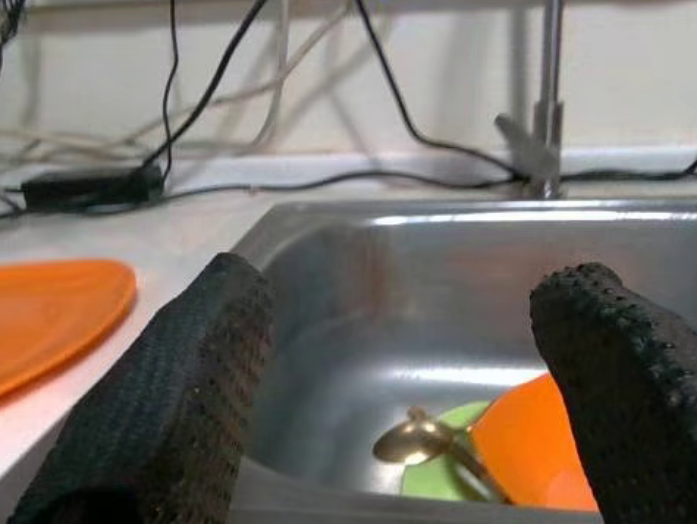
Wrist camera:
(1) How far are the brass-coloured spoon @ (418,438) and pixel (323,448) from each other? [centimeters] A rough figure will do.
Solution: about 8 cm
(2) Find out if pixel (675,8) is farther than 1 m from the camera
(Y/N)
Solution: N
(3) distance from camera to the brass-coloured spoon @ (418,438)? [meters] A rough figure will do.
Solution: about 0.49 m
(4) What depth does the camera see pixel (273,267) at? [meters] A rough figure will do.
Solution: about 0.47 m
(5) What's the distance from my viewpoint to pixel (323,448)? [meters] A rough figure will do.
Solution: about 0.50 m
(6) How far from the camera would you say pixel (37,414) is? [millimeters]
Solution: about 279 mm
